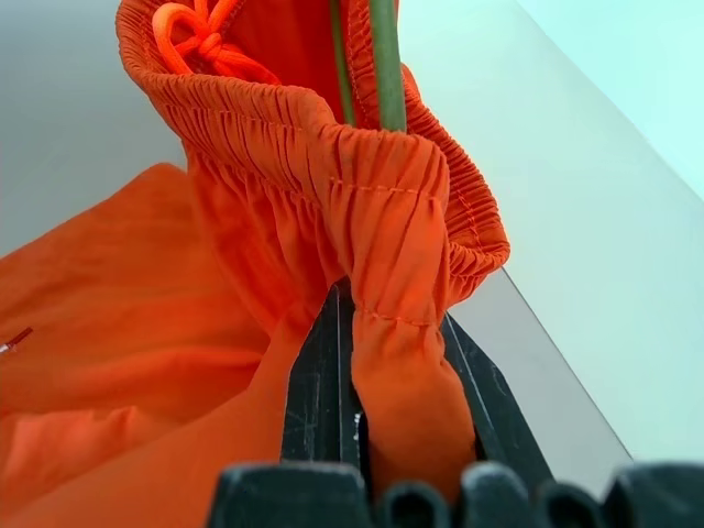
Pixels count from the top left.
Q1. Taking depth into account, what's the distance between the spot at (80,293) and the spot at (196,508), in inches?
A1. My estimate is 4.8 inches.

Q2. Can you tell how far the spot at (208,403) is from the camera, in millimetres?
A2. About 201 millimetres from the camera.

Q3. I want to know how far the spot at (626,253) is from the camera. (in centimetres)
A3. About 41.5 centimetres from the camera.

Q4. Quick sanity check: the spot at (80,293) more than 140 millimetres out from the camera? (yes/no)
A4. yes

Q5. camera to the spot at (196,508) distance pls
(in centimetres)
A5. Around 15.9 centimetres.

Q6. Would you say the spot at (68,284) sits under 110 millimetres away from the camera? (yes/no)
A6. no

